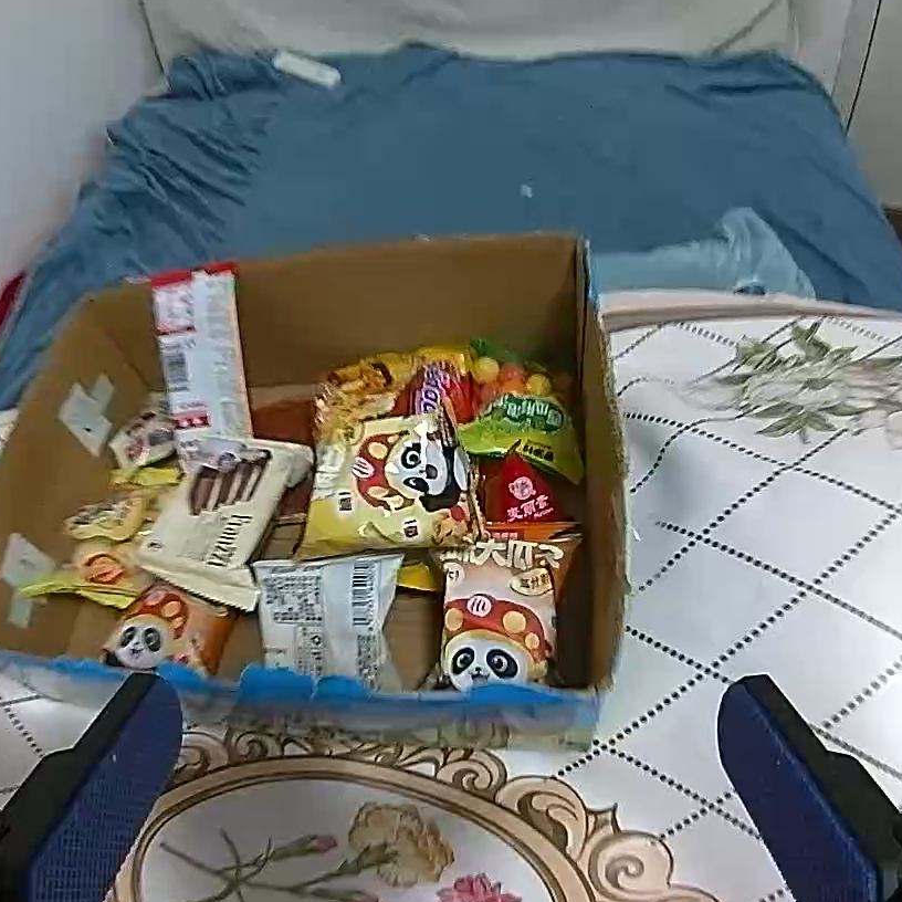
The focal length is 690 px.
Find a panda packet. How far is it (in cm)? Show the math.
Pixel: (504, 584)
Edges: (443, 607), (556, 608)
Apparent span = sqrt((556 - 443)^2 + (608 - 607)^2) = 113 px
Physical span ≈ 5.2 cm
Distance = focal length * physical span / apparent span = 690 * 5.2 / 113 = 31.8 cm
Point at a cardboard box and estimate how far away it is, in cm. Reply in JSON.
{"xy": [320, 308], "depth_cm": 41.0}
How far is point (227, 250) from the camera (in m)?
1.042
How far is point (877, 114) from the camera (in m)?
1.375
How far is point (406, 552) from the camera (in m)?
0.338
